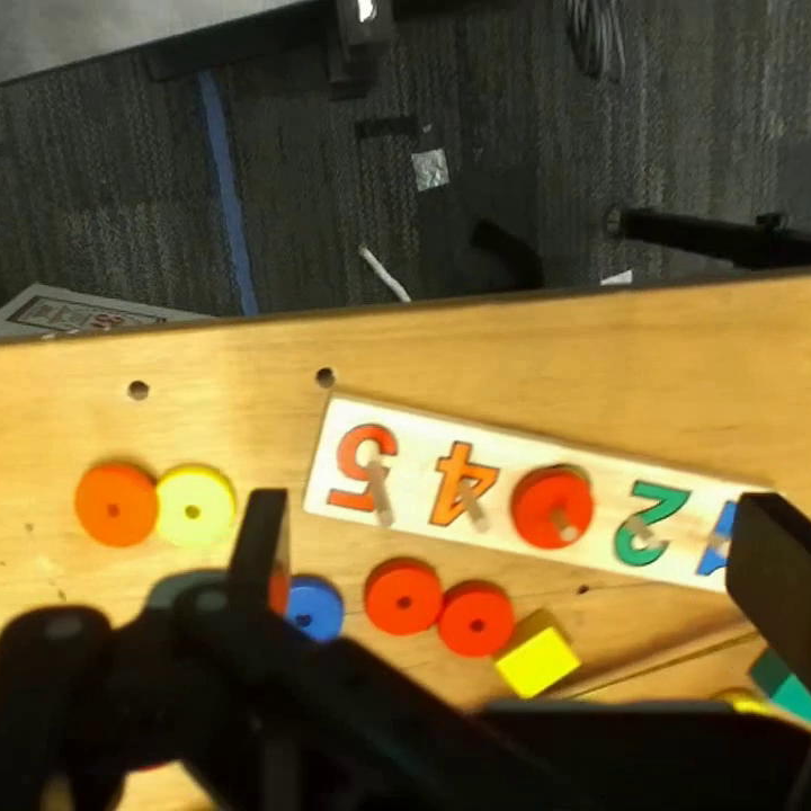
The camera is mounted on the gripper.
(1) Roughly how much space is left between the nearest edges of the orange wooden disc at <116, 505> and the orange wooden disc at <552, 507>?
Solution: 6 inches
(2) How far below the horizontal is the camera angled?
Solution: 71°
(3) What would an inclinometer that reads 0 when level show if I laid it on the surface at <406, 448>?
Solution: 1°
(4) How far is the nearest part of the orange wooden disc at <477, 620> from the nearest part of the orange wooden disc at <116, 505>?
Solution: 5 inches
